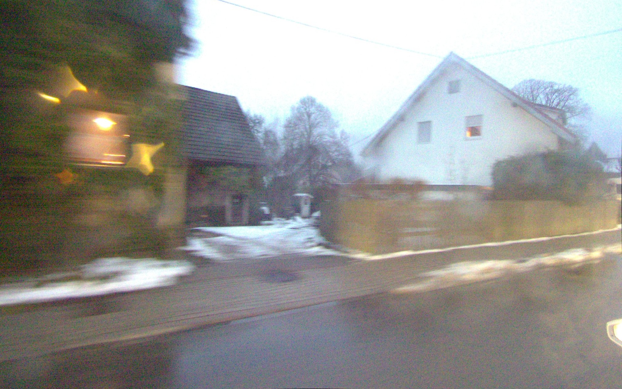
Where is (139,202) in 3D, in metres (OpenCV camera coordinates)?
(-3.38, 0.10, 6.19)

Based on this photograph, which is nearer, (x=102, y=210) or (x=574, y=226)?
(x=102, y=210)

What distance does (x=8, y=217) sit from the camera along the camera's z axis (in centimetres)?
496

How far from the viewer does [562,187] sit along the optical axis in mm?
11278

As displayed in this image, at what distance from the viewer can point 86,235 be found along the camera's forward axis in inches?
218

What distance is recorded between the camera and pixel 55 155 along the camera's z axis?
5.06 metres

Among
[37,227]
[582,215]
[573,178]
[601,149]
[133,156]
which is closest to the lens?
[37,227]

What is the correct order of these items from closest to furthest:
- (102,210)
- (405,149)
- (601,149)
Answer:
1. (102,210)
2. (601,149)
3. (405,149)

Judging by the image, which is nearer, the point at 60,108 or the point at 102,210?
the point at 60,108

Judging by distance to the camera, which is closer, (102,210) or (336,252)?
(102,210)

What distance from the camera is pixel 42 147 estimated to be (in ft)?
16.1

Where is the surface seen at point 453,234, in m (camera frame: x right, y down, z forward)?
(3.75, 0.97, 8.56)

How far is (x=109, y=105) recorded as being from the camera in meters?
6.01

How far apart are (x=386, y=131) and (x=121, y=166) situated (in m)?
17.8

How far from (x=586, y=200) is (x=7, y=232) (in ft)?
56.4

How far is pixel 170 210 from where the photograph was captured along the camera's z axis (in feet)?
22.1

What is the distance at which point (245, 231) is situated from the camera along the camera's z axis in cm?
1519

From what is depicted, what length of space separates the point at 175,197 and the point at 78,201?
5.54 ft

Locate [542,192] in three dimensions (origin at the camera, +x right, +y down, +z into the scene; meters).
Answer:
(8.41, -0.16, 11.72)

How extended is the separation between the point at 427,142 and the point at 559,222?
9069 mm

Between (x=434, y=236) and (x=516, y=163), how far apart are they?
6638mm

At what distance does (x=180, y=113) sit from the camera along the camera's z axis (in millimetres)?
6800

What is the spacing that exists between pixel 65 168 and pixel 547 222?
13758mm
